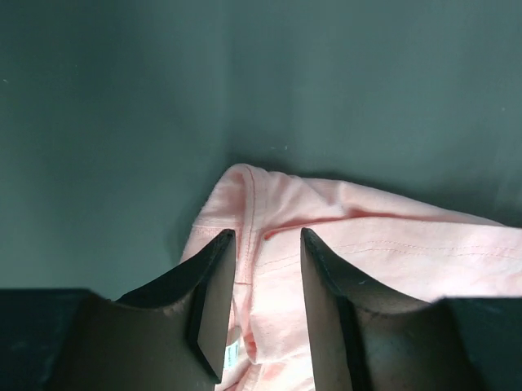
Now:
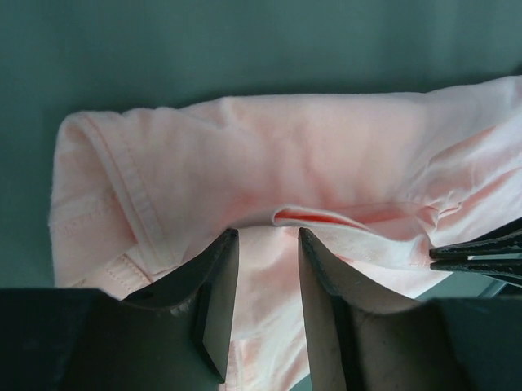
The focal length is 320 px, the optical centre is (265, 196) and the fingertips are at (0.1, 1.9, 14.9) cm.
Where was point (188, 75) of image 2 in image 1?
[322, 157]
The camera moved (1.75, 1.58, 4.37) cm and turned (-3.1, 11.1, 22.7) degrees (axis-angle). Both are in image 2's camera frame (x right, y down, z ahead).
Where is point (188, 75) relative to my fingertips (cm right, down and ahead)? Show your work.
Match in image 1: (322, 157)
Lens distortion: small
Corrected for the turn = (322, 157) rotated by (3.1, -11.1, -22.7) degrees = (238, 133)
Parallax in y = 133 - 75 = 58 px
Pixels from centre = 133 - 196 = -63 px
Depth = (focal length * move down - pixels from centre * move ahead) / parallax = (320 * 1.58 - (-63) * 4.37) / 58 = (505.6 - (-275.31)) / 58 = 780.91 / 58 = 13.5 cm
Right of the camera = (x - centre x) * depth / focal length = (188 - 265) * 13.5 / 320 = -3.2 cm
Down from the camera = (y - centre y) * depth / focal length = (75 - 196) * 13.5 / 320 = -5.1 cm
Offset = (right, down, depth) - fingertips = (-3.2, -5.1, 13.5) - (0.1, 1.9, 14.9) = (-3.3, -7.0, -1.4) cm
Would the fingertips close on that exact spot? no
